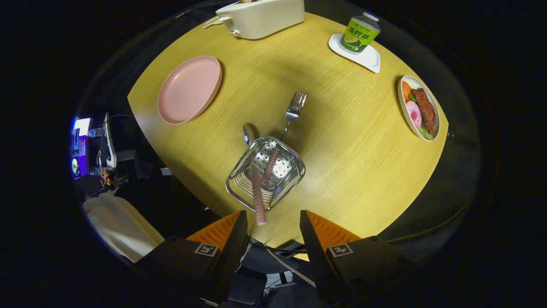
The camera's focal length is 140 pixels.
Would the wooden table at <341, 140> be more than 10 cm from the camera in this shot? Yes.
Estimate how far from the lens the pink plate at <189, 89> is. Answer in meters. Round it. Roughly 0.25 m.
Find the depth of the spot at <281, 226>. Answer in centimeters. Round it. Roughly 29 cm.
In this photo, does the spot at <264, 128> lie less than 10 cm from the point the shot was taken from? No.
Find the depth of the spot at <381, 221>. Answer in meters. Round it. Roughly 0.25 m.
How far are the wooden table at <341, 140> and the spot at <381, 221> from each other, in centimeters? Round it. Roughly 27 cm.
